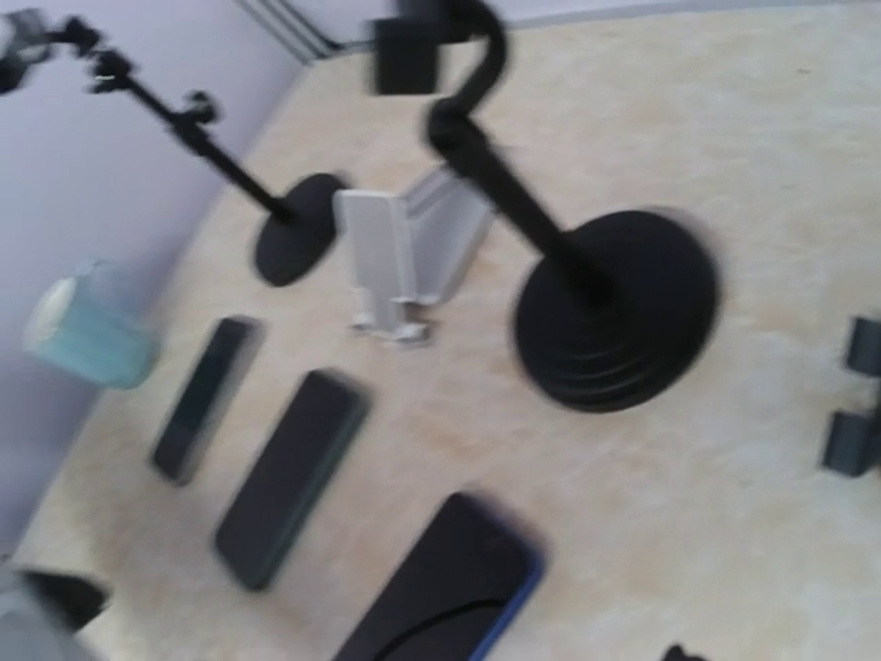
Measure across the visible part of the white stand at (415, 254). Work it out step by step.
Real span ≈ 8.6 cm
Opposite edges: (351, 266), (481, 243)
Apparent span = √((481 − 351)² + (266 − 243)²) = 132 px
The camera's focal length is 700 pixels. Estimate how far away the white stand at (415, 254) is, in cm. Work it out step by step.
Depth = focal length × real span / apparent span = 700 × 8.6 / 132 = 45.6 cm
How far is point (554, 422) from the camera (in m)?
0.350
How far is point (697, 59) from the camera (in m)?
0.408
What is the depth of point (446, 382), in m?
0.412
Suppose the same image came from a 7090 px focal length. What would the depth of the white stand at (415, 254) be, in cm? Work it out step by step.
Depth = focal length × real span / apparent span = 7090 × 8.6 / 132 = 461.9 cm
